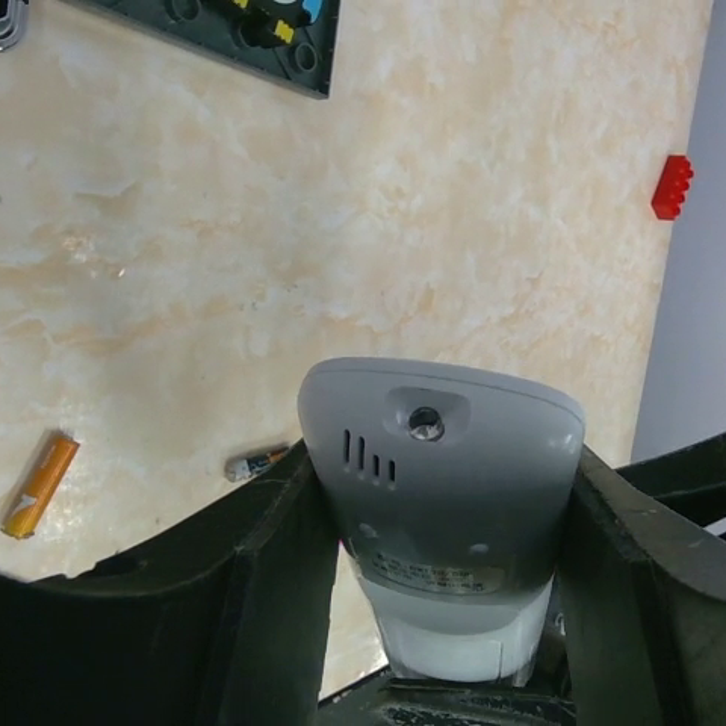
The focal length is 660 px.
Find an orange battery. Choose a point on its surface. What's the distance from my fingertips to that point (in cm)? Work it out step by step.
Where the fingertips would meet: at (444, 448), depth: about 14.9 cm
Orange battery: at (62, 446), depth: about 27.2 cm
Ahead = object depth - fingertip depth = 27.2 - 14.9 = 12.3 cm
Right of the fingertips: about -16.0 cm
Down from the fingertips: about 1.6 cm
Straight-line distance = sqrt(ahead^2 + right^2 + down^2) = sqrt(12.3^2 + (-16.0)^2 + 1.6^2) = 20.2 cm
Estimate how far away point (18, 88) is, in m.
0.24
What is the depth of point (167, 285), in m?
0.30
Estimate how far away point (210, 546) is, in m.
0.08
